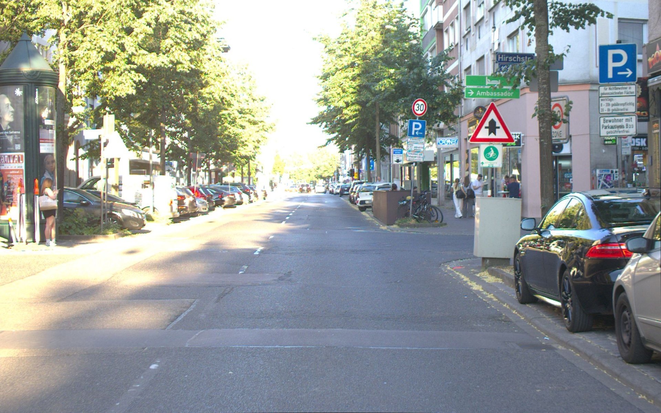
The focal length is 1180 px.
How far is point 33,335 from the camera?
1197cm

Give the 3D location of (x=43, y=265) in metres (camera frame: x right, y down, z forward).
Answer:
(-5.35, 1.18, 22.20)

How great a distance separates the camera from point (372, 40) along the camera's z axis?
6501 cm

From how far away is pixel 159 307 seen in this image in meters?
14.5

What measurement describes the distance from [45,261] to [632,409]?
1680cm

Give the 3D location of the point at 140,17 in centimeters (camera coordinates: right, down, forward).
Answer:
(-505, -496, 3173)

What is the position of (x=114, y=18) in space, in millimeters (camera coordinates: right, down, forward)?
(-5984, -5123, 32985)

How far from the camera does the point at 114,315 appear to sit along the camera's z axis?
13.7 metres

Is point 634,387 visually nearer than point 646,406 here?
No

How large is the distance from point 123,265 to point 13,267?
199cm

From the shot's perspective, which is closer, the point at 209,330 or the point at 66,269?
the point at 209,330

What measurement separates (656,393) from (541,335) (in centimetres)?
391

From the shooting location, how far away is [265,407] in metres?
8.08

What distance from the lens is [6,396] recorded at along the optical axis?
28.1ft

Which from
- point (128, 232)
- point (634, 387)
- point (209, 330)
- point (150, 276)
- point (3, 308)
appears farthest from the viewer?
point (128, 232)

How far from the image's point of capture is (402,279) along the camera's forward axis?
19.2 metres

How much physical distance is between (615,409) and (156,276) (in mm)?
12001

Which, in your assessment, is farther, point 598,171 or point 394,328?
point 598,171

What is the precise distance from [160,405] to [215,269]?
498 inches

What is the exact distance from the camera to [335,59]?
2688 inches

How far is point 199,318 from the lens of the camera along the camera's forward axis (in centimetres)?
1344

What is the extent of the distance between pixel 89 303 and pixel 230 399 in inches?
281

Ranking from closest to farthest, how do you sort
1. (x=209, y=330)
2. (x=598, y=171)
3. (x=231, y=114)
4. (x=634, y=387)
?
(x=634, y=387), (x=209, y=330), (x=598, y=171), (x=231, y=114)
